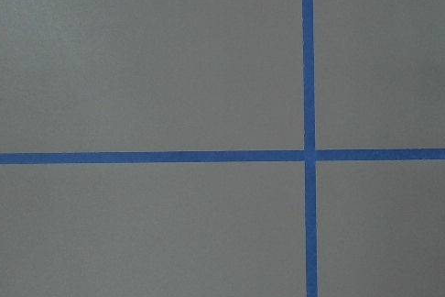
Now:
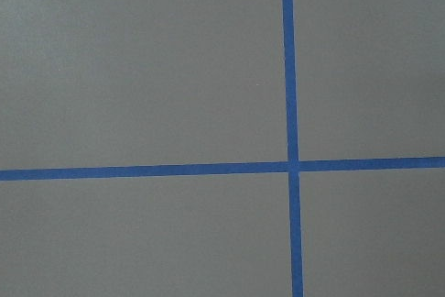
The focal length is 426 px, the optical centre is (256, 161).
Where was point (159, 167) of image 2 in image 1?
[171, 153]
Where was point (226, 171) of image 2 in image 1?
[240, 159]
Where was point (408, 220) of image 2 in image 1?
[427, 213]
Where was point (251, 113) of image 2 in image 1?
[267, 99]
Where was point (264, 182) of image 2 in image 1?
[279, 171]
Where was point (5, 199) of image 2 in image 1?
[11, 183]
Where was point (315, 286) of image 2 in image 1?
[330, 279]
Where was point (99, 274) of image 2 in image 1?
[107, 262]
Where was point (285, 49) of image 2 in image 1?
[304, 33]
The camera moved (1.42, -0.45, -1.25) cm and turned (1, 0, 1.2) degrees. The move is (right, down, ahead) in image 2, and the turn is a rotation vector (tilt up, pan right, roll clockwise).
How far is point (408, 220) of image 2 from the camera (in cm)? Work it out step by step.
Match in image 1: (427, 213)
Lens distortion: small
Corrected for the turn = (427, 213) rotated by (-1, 0, -1.2) degrees = (429, 217)
Shift in x = 429 - 408 = 21 px
Pixels from centre = 429 - 256 = 173 px
Depth = (focal length × move right - pixels from centre × move ahead) / shift = (426 × 1.42 - 173 × (-1.25)) / 21 = (604.92 - (-216.25)) / 21 = 821.17 / 21 = 39.1 cm
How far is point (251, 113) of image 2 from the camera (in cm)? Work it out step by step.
Match in image 1: (267, 99)
Lens distortion: small
Corrected for the turn = (267, 99) rotated by (-1, 0, -1.2) degrees = (266, 106)
Shift in x = 266 - 251 = 15 px
Pixels from centre = 266 - 256 = 10 px
Depth = (focal length × move right - pixels from centre × move ahead) / shift = (426 × 1.42 - 10 × (-1.25)) / 15 = (604.92 - (-12.5)) / 15 = 617.42 / 15 = 41.2 cm
